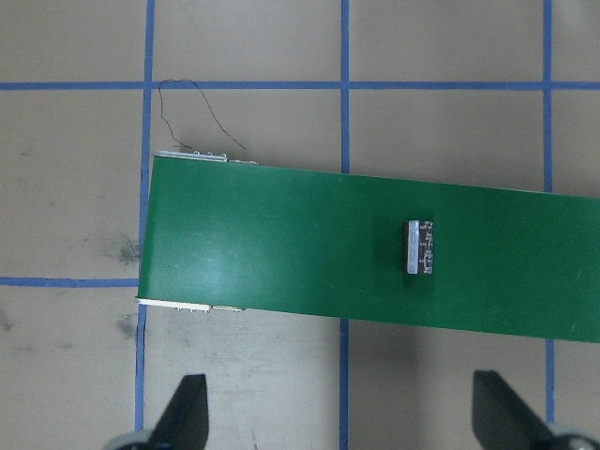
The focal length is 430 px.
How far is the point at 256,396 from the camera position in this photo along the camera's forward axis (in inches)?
20.09

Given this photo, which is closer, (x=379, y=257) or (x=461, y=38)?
(x=379, y=257)

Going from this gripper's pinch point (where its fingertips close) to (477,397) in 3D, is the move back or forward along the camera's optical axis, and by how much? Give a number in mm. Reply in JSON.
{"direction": "back", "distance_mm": 19}

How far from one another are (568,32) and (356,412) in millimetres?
526

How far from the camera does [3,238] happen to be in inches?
20.56

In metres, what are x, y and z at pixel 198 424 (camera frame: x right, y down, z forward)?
(-0.033, 0.062, 0.134)

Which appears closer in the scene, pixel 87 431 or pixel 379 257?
pixel 379 257

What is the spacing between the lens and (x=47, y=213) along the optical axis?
523 millimetres

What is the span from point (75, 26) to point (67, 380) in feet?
1.411

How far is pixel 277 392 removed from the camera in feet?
1.674

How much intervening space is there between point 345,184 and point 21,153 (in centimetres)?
39.8

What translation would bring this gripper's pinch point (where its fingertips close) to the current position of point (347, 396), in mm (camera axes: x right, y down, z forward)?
(39, 143, 348)

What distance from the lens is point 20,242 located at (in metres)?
0.522

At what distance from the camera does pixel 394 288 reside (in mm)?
444

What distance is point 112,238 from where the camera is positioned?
1.708 feet

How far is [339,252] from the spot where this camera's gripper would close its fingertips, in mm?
289

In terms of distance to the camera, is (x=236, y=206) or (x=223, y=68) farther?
(x=223, y=68)

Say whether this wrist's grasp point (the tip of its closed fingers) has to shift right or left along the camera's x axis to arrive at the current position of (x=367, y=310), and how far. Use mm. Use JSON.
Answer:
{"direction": "right", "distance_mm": 53}

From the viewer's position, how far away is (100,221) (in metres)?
0.522

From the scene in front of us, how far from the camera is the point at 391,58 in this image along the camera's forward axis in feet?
1.731

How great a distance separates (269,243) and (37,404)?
1.143 feet

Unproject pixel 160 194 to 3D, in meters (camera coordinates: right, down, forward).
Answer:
(-0.149, -0.031, 0.451)

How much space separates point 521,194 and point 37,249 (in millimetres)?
556

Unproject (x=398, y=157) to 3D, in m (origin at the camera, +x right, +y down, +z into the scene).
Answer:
(0.114, -0.081, 0.521)

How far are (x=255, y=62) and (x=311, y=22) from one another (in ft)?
0.279
